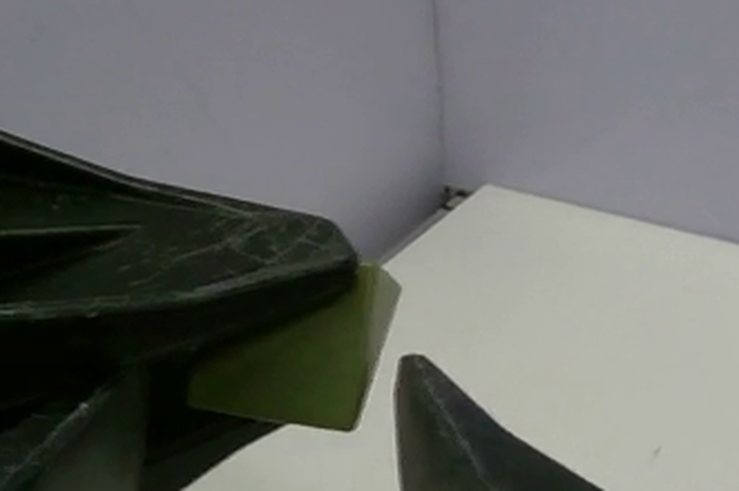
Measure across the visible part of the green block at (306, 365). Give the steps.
True span: about 1.9 cm
Edge pixels: (284, 326), (345, 430)
Span in the image = sqrt((345 - 284)^2 + (430 - 326)^2) = 121 px
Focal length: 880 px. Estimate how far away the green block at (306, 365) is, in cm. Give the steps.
Depth = focal length * true span / span in the image = 880 * 1.9 / 121 = 13.8 cm
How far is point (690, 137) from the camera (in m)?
0.727
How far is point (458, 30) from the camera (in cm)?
83.9
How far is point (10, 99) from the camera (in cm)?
56.2
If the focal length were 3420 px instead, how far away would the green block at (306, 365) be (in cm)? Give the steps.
Depth = focal length * true span / span in the image = 3420 * 1.9 / 121 = 53.7 cm
